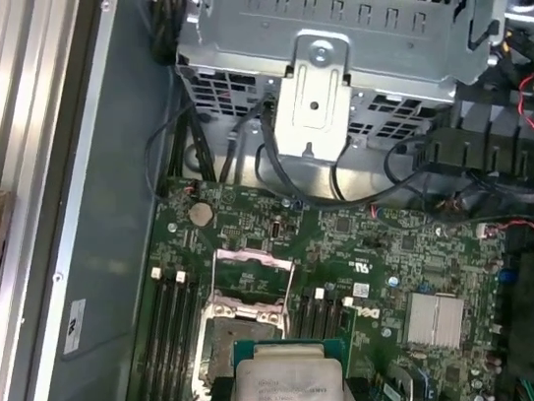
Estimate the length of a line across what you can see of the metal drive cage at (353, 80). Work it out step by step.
True size ≈ 19.4 cm
Endpoints: (185, 80), (474, 80)
Apparent size = 474 - 185 = 289 px
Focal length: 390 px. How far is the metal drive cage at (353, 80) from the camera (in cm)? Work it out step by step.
Depth = focal length × true size / apparent size = 390 × 19.4 / 289 = 26.2 cm
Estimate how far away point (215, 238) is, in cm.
33.7
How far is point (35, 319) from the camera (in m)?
0.185
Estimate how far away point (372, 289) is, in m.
0.334
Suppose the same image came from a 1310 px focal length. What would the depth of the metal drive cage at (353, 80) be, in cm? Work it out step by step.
Depth = focal length × true size / apparent size = 1310 × 19.4 / 289 = 87.9 cm
